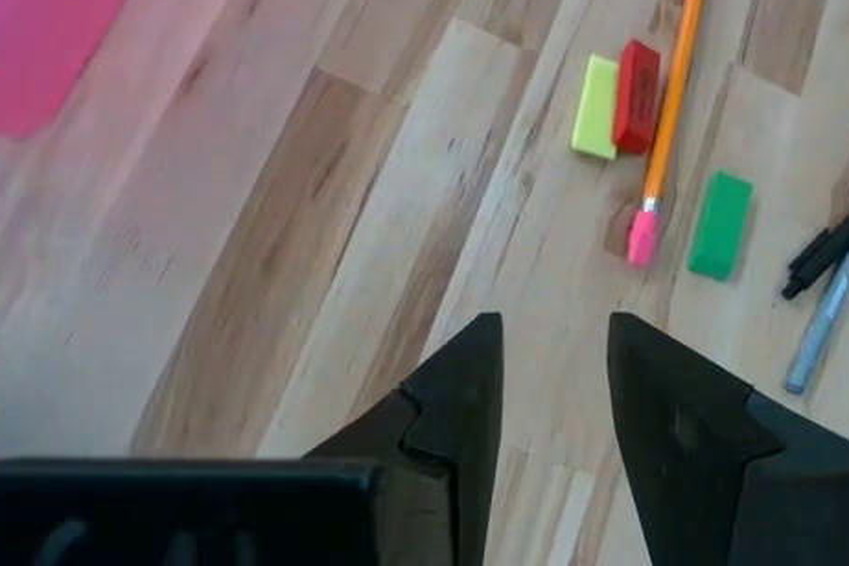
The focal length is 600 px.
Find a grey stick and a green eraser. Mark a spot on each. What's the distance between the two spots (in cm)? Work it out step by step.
Grey stick: pixel (822, 318), depth ≈ 28.6 cm
Green eraser: pixel (721, 225), depth ≈ 27.9 cm
Offset in the image plane ≈ 6.8 cm
Depth offset = 28.6 - 27.9 = 0.7 cm
Total distance = √(offset in the image plane² + depth offset²) = √(6.8² + 0.7²) = 6.8 cm
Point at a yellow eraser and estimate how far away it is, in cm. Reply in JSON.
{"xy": [597, 106], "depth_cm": 27.7}
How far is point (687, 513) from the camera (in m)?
0.072
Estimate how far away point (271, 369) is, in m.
0.235
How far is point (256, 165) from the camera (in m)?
0.246
